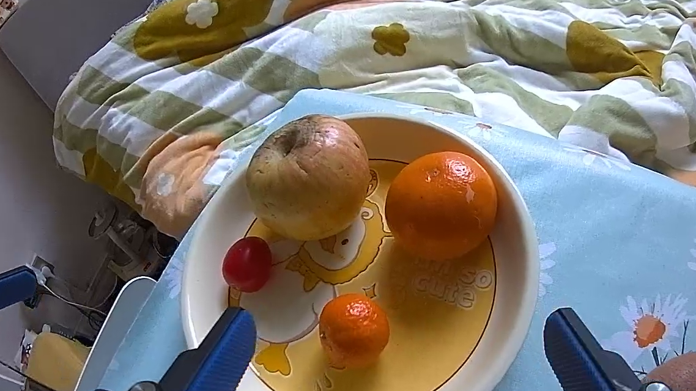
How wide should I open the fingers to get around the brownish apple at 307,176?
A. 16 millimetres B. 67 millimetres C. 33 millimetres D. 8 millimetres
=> B.
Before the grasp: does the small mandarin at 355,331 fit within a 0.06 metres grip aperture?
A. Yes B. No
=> A.
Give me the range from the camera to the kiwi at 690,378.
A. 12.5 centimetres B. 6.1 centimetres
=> A.
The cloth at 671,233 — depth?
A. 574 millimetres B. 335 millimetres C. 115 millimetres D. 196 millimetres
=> D.
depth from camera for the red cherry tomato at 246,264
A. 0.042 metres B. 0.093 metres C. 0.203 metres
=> C.
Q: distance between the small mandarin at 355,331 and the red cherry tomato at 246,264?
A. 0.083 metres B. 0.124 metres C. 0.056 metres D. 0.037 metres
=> A.
